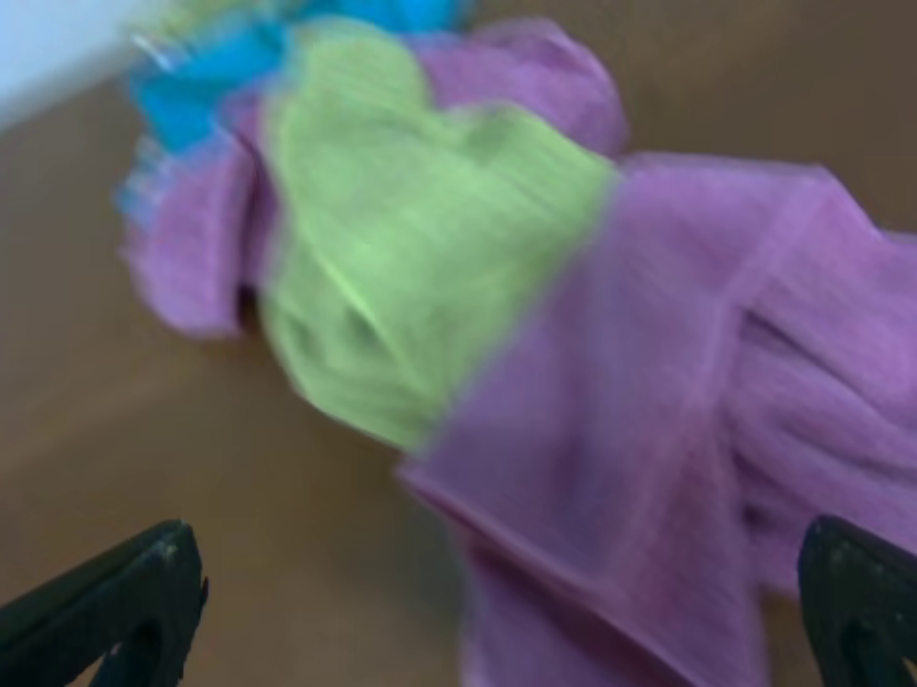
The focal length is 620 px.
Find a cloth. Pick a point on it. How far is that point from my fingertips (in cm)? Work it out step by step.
Where the fingertips would meet: pixel (489, 568), depth ≈ 9.5 cm
Cloth: pixel (447, 201), depth ≈ 23.5 cm
Ahead = object depth − fingertip depth = 23.5 − 9.5 = 14.0 cm
Right of the fingertips ≈ -1.6 cm
Down from the fingertips ≈ -8.8 cm
Total distance = √(ahead² + right² + down²) = √(14.0² + (-1.6)² + (-8.8)²) = 16.6 cm
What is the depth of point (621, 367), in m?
0.179
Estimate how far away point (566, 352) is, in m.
0.188
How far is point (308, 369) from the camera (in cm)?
24.4
